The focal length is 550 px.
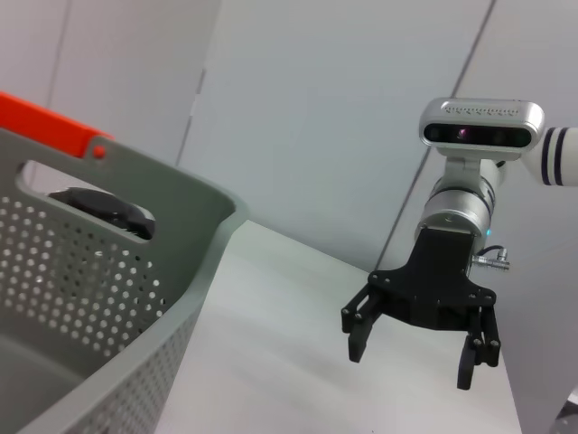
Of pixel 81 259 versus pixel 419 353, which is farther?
pixel 419 353

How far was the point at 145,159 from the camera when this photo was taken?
38.7cm

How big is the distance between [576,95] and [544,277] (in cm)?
27.4

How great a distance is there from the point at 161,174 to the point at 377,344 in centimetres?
39.3

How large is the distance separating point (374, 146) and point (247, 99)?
0.223 m

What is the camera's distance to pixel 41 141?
1.319ft

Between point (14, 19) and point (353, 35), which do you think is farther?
point (353, 35)

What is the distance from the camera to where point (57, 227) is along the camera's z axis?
1.361 ft

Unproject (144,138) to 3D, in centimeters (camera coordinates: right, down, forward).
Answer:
(-20.4, -12.1, 81.6)

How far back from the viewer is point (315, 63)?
864 mm

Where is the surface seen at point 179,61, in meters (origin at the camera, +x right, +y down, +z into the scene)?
(-0.155, -0.238, 0.823)

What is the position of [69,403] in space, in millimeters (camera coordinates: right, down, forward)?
(-75, 64, 196)

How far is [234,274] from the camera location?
713mm

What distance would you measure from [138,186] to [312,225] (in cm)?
56.1

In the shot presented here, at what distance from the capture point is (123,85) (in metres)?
0.703

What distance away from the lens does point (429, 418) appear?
56.0cm

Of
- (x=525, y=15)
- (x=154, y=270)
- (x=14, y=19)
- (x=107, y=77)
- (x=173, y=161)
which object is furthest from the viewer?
(x=173, y=161)

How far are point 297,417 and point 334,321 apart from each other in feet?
0.691

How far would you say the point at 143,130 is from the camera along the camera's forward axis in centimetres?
79.9

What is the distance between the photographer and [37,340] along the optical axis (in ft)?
1.434

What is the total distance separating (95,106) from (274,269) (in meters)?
0.314

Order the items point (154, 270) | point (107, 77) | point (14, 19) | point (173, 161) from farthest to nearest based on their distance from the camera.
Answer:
1. point (173, 161)
2. point (107, 77)
3. point (14, 19)
4. point (154, 270)

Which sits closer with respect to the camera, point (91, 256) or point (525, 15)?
point (91, 256)
